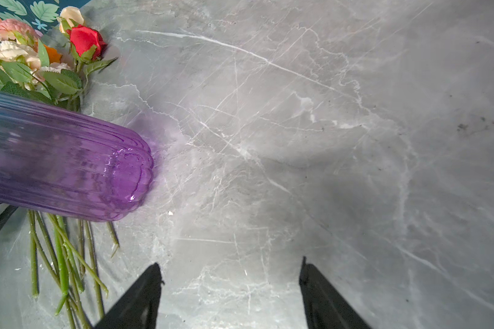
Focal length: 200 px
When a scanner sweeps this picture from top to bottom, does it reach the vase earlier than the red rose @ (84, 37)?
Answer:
no
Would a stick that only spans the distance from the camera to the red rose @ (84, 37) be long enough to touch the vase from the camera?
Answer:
yes
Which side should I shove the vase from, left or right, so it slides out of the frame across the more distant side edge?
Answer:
left
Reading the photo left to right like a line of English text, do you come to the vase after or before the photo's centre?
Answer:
before
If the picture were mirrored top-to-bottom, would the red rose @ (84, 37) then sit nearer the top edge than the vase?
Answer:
no
